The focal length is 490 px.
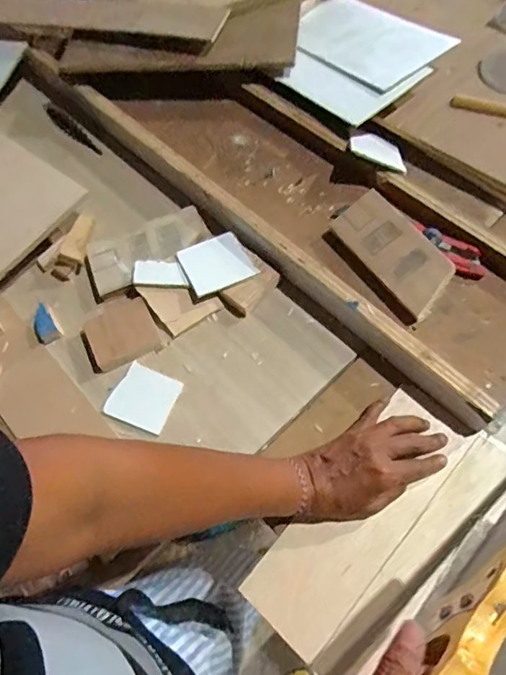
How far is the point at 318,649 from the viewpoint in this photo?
39.4 centimetres

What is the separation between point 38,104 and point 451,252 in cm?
57.0

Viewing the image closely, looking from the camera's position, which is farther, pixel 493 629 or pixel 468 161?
pixel 468 161

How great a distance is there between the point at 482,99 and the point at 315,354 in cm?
37.5

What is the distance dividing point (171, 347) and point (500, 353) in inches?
12.79

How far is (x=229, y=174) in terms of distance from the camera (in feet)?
1.926

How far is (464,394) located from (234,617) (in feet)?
1.153

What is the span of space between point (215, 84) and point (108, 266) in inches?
10.51

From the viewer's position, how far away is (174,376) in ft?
1.646

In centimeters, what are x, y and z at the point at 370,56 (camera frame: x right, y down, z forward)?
(14.0, -33.5, 58.7)

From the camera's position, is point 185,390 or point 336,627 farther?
point 185,390

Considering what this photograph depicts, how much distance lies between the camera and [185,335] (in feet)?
1.706

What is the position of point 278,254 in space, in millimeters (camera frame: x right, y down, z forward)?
(27, -88, 521)

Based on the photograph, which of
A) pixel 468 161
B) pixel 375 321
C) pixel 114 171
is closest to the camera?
pixel 375 321

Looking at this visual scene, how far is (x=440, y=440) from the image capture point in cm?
44.6

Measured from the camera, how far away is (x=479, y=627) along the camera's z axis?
269 millimetres

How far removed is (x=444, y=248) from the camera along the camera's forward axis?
1.656 feet

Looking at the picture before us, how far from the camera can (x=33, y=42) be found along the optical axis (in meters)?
0.653

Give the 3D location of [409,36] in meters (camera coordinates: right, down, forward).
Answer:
(0.185, -0.356, 0.581)

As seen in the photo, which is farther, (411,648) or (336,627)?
(336,627)

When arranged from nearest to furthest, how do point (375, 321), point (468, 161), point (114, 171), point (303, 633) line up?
point (303, 633), point (375, 321), point (468, 161), point (114, 171)

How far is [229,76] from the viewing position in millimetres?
603

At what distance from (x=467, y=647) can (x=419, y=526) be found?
16.7 centimetres
